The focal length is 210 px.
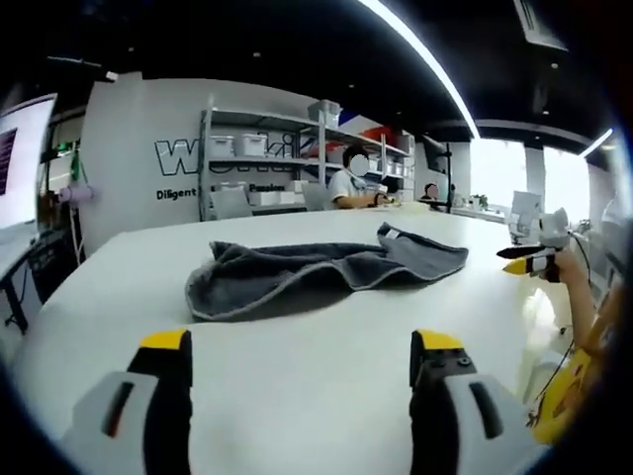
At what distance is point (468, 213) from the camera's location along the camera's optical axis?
2709 mm

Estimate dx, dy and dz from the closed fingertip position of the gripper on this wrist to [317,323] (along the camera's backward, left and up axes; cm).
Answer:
(-14.9, -0.8, -6.6)

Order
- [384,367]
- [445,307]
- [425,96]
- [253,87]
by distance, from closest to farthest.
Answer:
[384,367]
[445,307]
[253,87]
[425,96]

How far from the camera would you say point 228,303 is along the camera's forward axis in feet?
0.897

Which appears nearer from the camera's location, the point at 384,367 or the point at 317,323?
the point at 384,367

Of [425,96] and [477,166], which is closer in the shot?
[425,96]

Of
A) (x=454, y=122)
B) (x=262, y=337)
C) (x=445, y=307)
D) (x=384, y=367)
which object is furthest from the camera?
(x=454, y=122)

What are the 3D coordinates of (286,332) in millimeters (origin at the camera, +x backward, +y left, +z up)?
(-253, 36, -121)

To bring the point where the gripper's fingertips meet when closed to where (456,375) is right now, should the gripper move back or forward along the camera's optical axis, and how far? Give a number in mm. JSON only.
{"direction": "back", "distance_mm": 69}

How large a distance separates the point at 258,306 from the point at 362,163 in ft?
7.164

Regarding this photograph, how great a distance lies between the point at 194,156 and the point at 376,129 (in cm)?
429.5

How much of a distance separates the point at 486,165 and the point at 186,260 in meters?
7.234

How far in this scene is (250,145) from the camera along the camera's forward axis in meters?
2.330

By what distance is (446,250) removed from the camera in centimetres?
51.9

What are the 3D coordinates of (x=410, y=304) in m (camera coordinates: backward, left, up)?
(-0.307, -0.160, -0.107)

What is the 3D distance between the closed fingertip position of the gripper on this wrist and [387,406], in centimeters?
12.2

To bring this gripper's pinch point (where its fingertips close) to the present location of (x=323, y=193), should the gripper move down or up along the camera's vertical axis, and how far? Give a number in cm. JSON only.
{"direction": "up", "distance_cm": 54.9}

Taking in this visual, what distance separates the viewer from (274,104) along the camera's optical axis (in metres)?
3.164

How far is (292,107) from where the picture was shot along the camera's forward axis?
3390 millimetres

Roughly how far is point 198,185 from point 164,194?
551 millimetres

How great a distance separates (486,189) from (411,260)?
6.688 meters

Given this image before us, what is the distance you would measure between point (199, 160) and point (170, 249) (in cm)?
270.7

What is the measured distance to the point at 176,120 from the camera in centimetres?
223.8

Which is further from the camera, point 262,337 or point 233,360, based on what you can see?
point 262,337

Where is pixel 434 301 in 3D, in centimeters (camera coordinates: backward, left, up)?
(-30.7, -20.9, -10.8)

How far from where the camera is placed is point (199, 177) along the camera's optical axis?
8.944ft

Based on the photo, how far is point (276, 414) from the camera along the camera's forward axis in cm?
13.2
